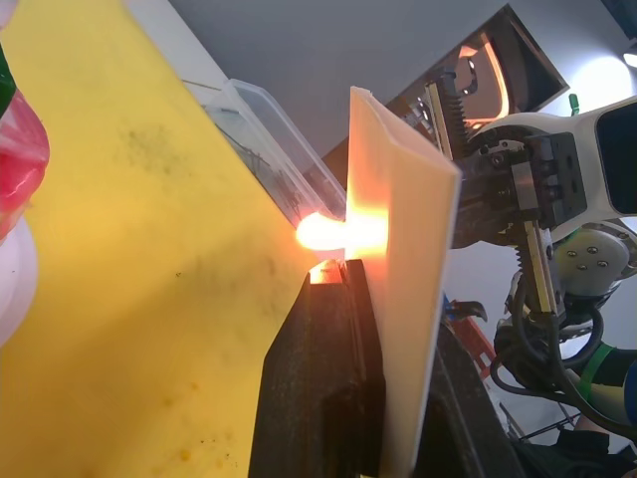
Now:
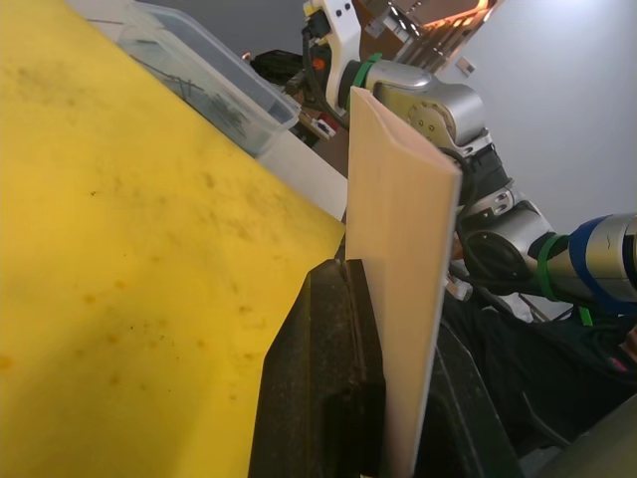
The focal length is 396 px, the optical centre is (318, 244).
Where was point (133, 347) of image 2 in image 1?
[202, 466]
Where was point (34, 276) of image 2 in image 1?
[123, 370]
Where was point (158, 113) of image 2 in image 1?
[233, 186]
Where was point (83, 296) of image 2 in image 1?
[162, 398]
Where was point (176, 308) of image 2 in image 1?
[240, 418]
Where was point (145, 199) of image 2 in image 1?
[220, 285]
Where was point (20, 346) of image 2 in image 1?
[104, 458]
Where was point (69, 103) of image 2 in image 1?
[165, 170]
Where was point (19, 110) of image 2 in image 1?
[126, 174]
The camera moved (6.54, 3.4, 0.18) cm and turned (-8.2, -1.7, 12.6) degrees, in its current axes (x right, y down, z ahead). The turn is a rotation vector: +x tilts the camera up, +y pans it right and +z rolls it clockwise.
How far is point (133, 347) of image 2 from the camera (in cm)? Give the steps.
Same point in image 1: (202, 466)
Lens distortion: small
Without the rotation = (202, 466) rotated by (8.2, 1.7, -12.6) degrees = (263, 413)
Shift in x = 263 - 133 = 130 px
Pixels from centre = 263 - 318 = -55 px
Depth = (focal length * move right - pixels from centre * move ahead) / shift = (396 * 6.54 - (-55) * 0.18) / 130 = (2589.84 - (-9.9)) / 130 = 2599.74 / 130 = 20.0 cm
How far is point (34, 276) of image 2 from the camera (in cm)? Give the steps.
Same point in image 1: (123, 370)
Lens distortion: small
Without the rotation = (123, 370) rotated by (8.2, 1.7, -12.6) degrees = (169, 345)
Shift in x = 169 - 34 = 135 px
Pixels from centre = 169 - 318 = -149 px
Depth = (focal length * move right - pixels from centre * move ahead) / shift = (396 * 6.54 - (-149) * 0.18) / 135 = (2589.84 - (-26.82)) / 135 = 2616.66 / 135 = 19.4 cm
